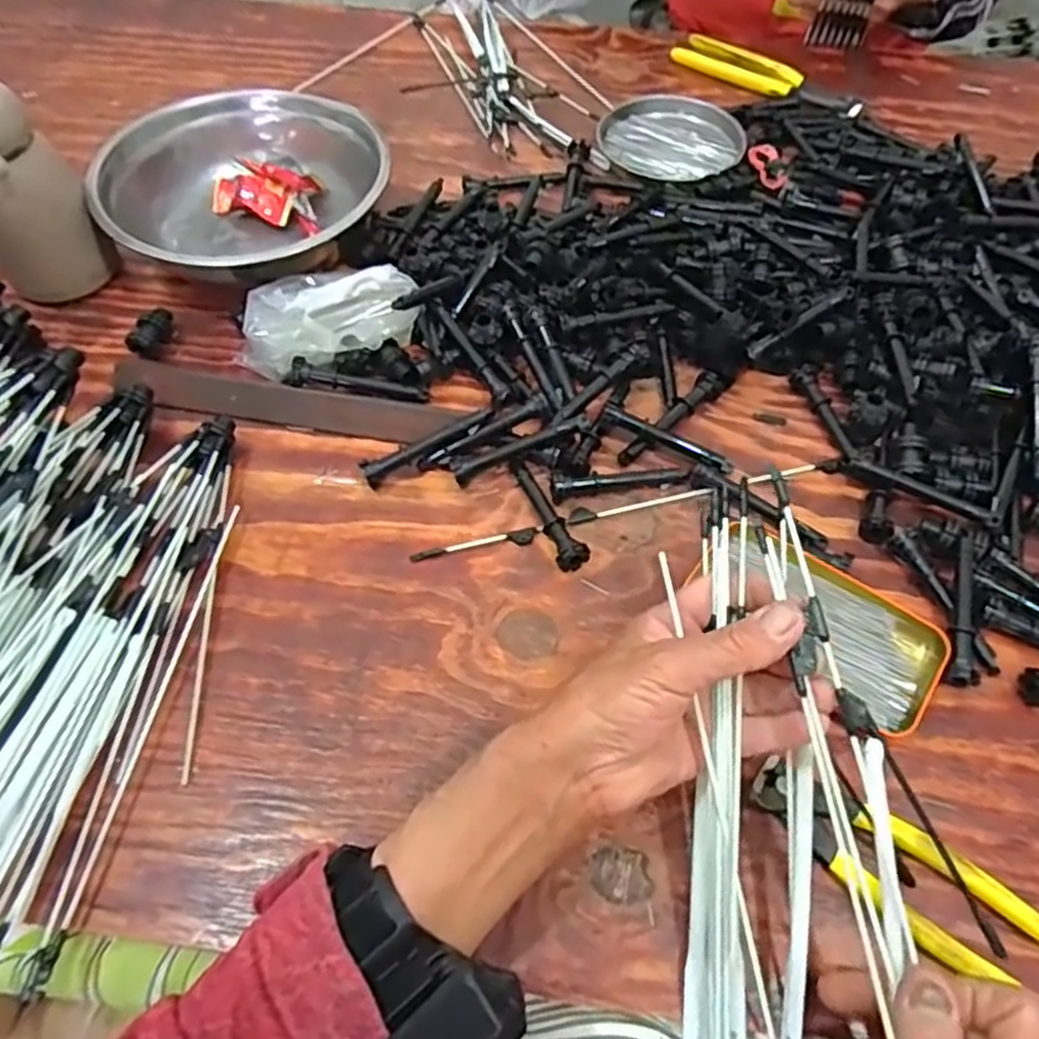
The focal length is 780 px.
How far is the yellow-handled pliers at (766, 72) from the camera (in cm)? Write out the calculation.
Edge pixels: (673, 46), (864, 109)
True size across the view: about 20.6 cm
Size in the image = sqrt((864 - 673)^2 + (109 - 46)^2) = 201 px
Distance = focal length * true size / size in the image = 780 * 20.6 / 201 = 79.9 cm
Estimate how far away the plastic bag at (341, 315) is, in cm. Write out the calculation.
Edge pixels: (244, 340), (415, 289)
True size across the view: about 12.8 cm
Size in the image = sqrt((415 - 244)^2 + (340 - 289)^2) = 178 px
Distance = focal length * true size / size in the image = 780 * 12.8 / 178 = 56.1 cm
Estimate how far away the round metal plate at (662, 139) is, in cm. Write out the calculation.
Edge pixels: (597, 128), (746, 150)
True size across the view: about 14.2 cm
Size in the image = sqrt((746 - 597)^2 + (150 - 128)^2) = 151 px
Distance = focal length * true size / size in the image = 780 * 14.2 / 151 = 73.4 cm
